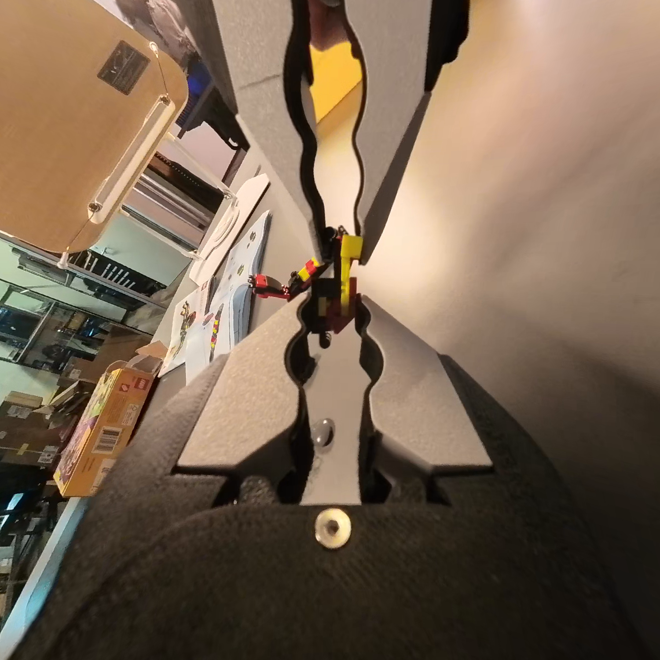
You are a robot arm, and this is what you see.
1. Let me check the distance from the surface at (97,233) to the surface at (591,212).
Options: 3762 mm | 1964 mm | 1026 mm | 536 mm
536 mm
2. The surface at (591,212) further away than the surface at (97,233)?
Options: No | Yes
No
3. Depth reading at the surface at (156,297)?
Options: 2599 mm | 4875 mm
4875 mm
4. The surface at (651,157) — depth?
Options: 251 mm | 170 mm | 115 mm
115 mm
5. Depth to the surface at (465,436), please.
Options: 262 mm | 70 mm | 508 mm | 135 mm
70 mm
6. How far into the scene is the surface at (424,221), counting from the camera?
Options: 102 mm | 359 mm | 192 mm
192 mm
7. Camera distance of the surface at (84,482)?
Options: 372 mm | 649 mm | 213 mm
372 mm
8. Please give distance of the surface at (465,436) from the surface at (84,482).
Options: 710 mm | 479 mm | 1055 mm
479 mm
